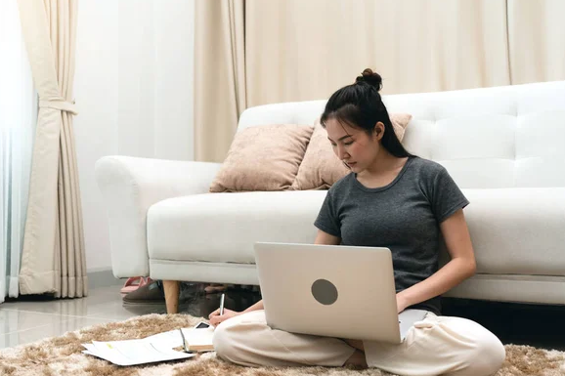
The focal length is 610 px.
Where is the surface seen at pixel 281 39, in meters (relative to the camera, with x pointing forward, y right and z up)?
(3.31, -0.01, 0.80)

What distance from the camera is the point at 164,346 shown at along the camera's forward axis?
1.59 meters

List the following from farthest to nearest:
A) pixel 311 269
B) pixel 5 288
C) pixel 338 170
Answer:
1. pixel 5 288
2. pixel 338 170
3. pixel 311 269

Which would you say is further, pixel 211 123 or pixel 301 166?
pixel 211 123

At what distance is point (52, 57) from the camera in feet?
9.21

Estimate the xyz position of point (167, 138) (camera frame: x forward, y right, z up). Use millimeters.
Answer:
(3584, -669, 290)

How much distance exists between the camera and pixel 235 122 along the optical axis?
3.34 meters

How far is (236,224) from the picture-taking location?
2.03 m

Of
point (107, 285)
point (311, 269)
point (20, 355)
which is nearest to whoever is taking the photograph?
point (311, 269)

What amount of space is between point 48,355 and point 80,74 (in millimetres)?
1926

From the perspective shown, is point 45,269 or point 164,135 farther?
point 164,135

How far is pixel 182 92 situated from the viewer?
359cm

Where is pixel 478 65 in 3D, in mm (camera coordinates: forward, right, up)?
(2743, 876, 546)

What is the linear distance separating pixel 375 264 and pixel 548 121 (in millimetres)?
1257

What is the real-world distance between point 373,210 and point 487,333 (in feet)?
1.37

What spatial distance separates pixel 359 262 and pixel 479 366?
311 millimetres

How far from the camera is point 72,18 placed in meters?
2.94

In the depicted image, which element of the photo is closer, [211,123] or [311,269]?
[311,269]

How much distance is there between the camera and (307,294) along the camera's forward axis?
1.29 m

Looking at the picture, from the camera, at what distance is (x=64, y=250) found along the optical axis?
2.79 metres

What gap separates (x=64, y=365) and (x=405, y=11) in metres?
2.22

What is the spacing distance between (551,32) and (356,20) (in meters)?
0.91

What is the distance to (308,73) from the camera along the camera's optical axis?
3189mm
